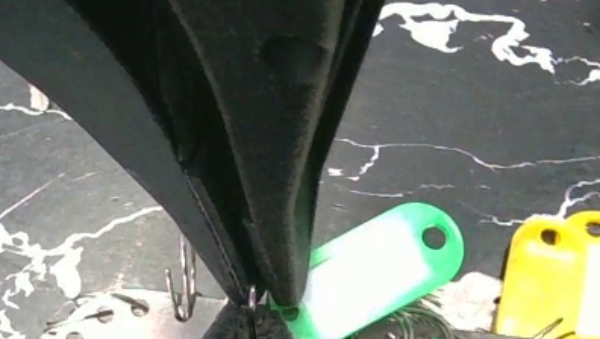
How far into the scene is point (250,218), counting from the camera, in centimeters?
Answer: 11.4 centimeters.
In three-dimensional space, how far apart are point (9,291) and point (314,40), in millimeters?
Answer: 193 millimeters.
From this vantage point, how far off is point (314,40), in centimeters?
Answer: 7.4 centimeters.
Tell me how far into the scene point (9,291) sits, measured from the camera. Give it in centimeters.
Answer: 22.5 centimeters.
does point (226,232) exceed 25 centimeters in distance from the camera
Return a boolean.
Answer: False
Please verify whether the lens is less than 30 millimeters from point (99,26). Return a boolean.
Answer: False
